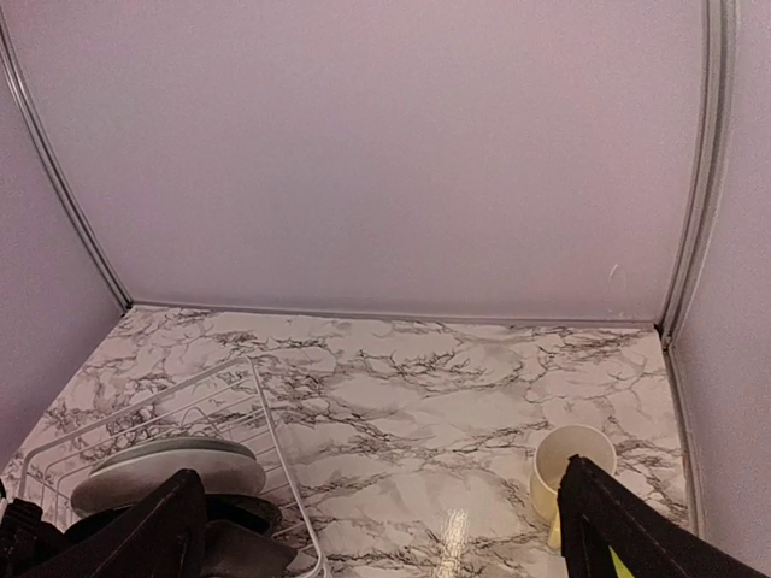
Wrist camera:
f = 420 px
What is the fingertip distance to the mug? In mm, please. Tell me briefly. Distance is 345 millimeters.
